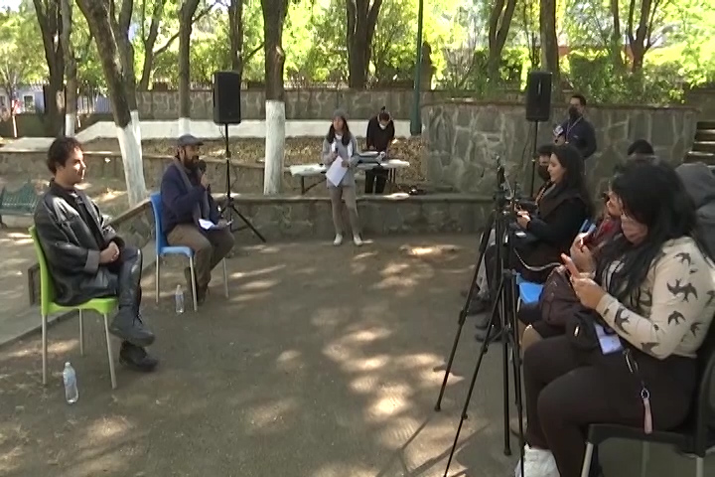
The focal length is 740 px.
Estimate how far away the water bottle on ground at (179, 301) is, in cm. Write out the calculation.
Endpoints: (178, 284), (180, 314)
Real span: about 21.1 cm
Span in the image = sqrt((180 - 178)^2 + (314 - 284)^2) = 30 px
Depth = focal length * real span / span in the image = 740 * 21.1 / 30 = 520.5 cm
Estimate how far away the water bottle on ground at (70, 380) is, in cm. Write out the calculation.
Endpoints: (67, 361), (73, 403)
Real span: about 21.5 cm
Span in the image = sqrt((73 - 67)^2 + (403 - 361)^2) = 42 px
Depth = focal length * real span / span in the image = 740 * 21.5 / 42 = 378.8 cm
